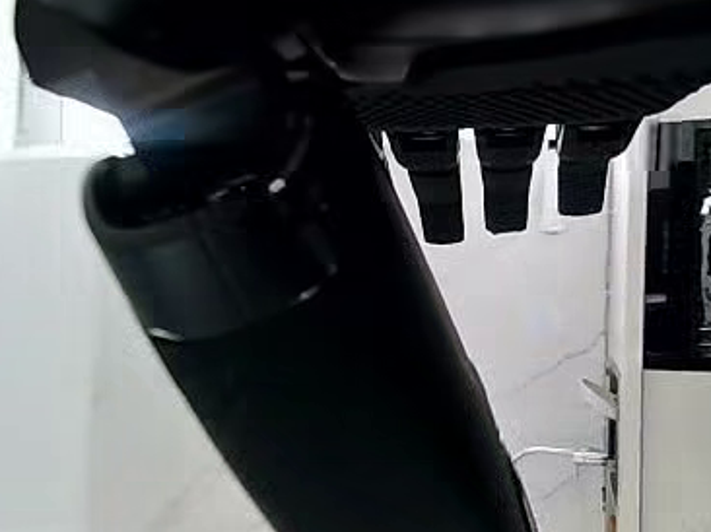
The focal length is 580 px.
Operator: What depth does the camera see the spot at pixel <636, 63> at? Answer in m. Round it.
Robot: About 0.06 m.
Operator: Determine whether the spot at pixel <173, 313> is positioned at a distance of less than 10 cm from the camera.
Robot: Yes.
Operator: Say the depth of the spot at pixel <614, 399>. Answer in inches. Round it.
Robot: About 46 in.
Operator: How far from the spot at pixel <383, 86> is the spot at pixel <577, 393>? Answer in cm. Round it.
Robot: About 126 cm.
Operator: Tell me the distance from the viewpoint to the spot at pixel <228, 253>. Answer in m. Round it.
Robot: About 0.06 m.
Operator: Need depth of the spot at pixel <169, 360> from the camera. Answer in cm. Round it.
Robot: About 7 cm.
